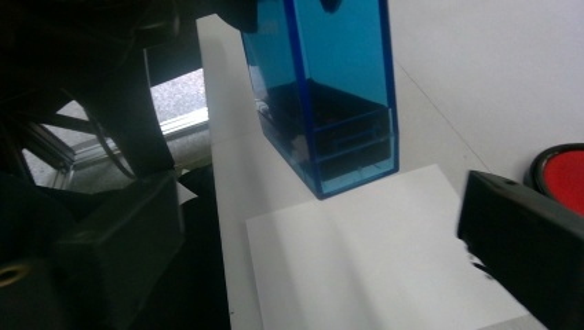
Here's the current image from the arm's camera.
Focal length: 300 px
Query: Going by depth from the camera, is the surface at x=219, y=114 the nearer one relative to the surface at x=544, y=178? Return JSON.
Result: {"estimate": false}
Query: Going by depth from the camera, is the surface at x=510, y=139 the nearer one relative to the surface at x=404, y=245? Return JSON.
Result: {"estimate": false}
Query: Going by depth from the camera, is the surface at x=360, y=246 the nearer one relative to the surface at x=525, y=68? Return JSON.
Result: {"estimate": true}
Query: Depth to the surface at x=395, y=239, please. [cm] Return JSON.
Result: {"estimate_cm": 19.5}
